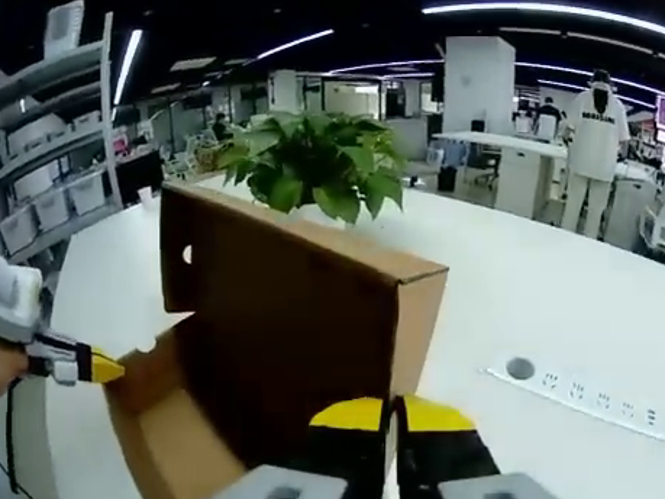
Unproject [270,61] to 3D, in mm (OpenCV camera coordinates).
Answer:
(-1524, -3977, 5604)

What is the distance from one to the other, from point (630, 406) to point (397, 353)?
39.4 cm

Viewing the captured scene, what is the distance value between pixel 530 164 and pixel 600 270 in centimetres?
244.0

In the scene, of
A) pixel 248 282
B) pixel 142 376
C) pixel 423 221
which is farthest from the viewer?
pixel 423 221

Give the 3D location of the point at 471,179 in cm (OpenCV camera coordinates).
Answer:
(189.2, -99.2, 383.2)

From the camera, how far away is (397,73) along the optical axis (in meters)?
5.186

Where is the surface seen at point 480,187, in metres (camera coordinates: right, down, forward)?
(1.984, -0.858, 3.752)

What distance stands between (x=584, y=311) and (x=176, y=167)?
228.68 inches

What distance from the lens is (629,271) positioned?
1.495 feet

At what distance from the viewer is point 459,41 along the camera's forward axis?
161.20 inches

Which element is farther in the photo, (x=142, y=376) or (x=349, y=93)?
(x=349, y=93)

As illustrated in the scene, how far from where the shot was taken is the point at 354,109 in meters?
5.679

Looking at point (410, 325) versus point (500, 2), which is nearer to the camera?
point (410, 325)

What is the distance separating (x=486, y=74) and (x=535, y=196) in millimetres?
2987

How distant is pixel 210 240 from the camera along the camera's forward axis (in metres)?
0.270

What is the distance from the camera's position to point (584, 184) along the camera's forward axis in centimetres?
181.2

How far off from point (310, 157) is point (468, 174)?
12.863 ft

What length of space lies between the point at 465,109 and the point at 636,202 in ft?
11.551

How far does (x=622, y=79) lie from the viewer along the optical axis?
3.003 m

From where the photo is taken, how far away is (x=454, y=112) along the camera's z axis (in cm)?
461.3

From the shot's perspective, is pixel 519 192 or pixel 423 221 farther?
pixel 519 192

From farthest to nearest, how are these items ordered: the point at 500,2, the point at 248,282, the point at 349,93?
the point at 349,93 → the point at 500,2 → the point at 248,282

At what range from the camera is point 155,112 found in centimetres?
520.3
